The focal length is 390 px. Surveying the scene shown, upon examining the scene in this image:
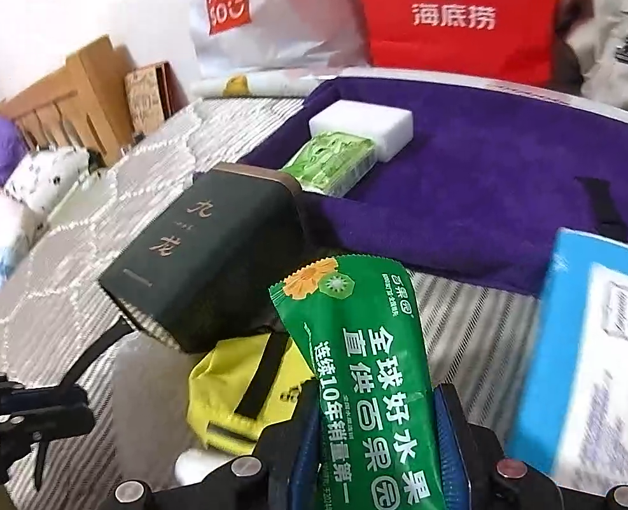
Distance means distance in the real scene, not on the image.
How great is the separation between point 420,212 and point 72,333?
0.30 metres

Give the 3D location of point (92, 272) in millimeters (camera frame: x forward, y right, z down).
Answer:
(331, -213, 11)

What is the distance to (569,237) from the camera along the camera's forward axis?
16.1 cm

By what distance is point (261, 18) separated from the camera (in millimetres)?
421

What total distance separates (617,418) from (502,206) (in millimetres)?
189

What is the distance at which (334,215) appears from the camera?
0.811ft

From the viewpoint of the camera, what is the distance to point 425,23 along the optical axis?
0.39m

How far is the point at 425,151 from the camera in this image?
1.071 feet

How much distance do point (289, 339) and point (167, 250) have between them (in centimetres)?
8.5

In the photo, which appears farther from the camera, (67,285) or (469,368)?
(67,285)

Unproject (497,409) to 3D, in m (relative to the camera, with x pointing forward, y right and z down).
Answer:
(0.169, 0.090, 0.077)

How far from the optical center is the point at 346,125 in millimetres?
324

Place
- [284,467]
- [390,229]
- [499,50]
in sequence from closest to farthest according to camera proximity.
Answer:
[284,467] < [390,229] < [499,50]

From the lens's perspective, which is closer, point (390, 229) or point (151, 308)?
point (151, 308)

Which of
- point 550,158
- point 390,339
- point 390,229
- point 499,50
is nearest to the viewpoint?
point 390,339

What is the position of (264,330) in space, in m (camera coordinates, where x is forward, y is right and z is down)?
(0.219, -0.029, 0.042)

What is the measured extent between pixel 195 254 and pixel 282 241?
0.06m

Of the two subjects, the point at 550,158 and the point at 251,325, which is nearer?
the point at 251,325

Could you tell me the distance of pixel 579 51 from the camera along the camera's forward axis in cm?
31.5

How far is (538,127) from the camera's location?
0.30 m

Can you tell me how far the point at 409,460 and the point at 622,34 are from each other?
43.9cm

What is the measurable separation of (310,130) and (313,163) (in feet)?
0.26

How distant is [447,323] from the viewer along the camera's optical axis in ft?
0.69
